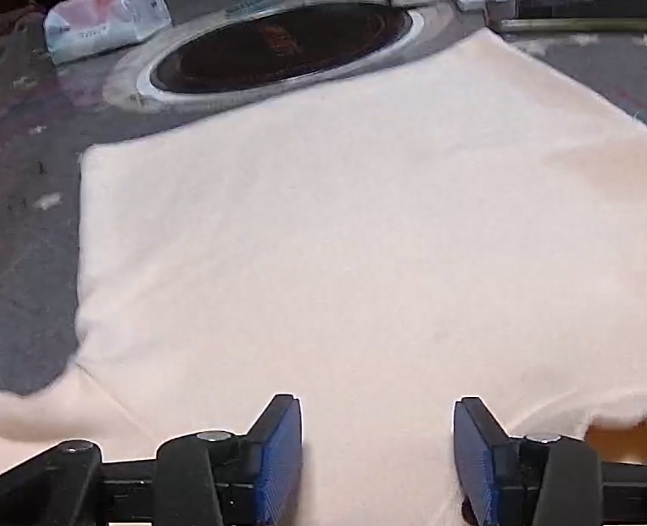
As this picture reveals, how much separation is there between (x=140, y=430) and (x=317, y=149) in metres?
0.187

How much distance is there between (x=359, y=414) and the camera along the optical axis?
18.7cm

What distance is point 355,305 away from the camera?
0.748ft

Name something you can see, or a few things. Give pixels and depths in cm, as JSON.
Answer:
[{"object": "phone", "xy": [577, 8], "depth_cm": 45.9}, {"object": "round dark hotplate", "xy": [281, 47], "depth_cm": 53.2}, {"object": "cream shirt", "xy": [374, 237], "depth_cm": 25.9}, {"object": "tissue pack", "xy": [107, 17], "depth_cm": 61.6}]

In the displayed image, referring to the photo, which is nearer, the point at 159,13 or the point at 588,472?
the point at 588,472

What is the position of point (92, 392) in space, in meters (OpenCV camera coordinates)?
(-0.082, 0.045, 0.209)

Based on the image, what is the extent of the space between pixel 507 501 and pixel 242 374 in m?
0.125

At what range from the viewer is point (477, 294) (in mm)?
219

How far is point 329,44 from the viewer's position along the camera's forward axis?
20.26 inches

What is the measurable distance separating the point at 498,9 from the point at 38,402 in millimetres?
445

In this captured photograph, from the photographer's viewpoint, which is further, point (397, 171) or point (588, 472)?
point (397, 171)

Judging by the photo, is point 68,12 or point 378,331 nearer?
point 378,331

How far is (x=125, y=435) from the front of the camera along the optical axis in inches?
7.62

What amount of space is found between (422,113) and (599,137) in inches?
4.00

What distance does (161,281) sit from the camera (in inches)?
10.29

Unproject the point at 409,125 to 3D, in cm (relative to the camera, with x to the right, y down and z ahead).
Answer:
(4.7, -7.5, 33.7)

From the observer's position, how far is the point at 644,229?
22.7cm

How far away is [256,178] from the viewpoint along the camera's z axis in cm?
32.0
